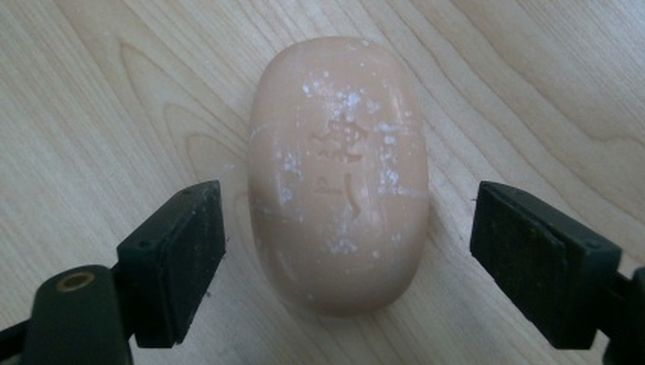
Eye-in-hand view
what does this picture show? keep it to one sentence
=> a peach-coloured oval bar that looks like soap sits on a light wood-grain surface between two black gripper fingers.
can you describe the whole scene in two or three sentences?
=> a smooth, rounded peach-tan bar, probably soap, lies on a pale wood-grain surface. it has faint engraved markings and some white flecks on top. black gripper fingers come in from the left and right, with the bar between them.
Please report the distance between the lens and the surface at <37, 31>. Answer in centimetres. Number only.
=> 13.2
Check if the surface at <476, 306> is closer to camera than the peach-coloured oval soap bar at <339, 171>.
=> No.
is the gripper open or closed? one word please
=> open
How far does the camera sit from the surface at <527, 175> (centimetres)? Number only.
=> 12.3
